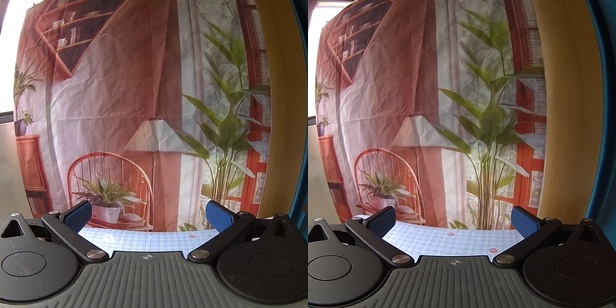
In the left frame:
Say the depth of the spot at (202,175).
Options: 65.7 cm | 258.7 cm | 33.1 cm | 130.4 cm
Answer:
65.7 cm
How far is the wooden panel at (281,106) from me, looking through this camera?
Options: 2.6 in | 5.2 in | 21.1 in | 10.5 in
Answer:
21.1 in
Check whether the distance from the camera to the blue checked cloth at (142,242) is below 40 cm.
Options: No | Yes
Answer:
No
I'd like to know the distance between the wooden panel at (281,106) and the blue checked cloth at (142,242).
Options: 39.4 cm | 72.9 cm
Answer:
72.9 cm
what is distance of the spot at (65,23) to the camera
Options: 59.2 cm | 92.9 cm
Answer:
59.2 cm
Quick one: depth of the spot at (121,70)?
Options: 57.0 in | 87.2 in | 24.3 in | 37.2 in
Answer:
24.3 in
